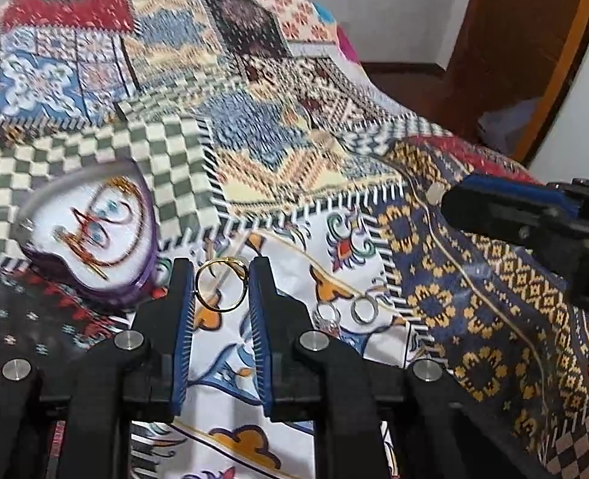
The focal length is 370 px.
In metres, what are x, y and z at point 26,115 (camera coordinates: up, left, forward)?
(0.140, 0.318, 0.342)

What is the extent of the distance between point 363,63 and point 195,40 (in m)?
1.575

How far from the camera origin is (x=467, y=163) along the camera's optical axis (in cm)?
34.6

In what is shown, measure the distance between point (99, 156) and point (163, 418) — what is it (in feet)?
0.821

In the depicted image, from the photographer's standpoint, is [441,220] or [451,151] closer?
[441,220]

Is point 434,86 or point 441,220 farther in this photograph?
point 434,86

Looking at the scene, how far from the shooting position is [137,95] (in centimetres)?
44.6

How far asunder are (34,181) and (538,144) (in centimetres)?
143.8

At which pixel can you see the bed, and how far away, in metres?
[432, 247], 0.314 metres

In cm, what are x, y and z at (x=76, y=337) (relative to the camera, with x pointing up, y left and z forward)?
(-6.4, 12.5, 19.0)

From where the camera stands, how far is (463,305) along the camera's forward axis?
0.910ft

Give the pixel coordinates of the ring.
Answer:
(219,287)

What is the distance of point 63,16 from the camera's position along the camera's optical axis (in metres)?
0.429

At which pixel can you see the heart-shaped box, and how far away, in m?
(94, 237), 0.214 m

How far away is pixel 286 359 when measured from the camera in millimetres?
81

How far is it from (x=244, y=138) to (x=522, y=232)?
9.74 inches

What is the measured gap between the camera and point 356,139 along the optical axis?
0.434 m

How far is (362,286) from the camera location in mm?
273

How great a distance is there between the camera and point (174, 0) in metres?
0.566

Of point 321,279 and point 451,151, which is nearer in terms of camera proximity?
point 321,279
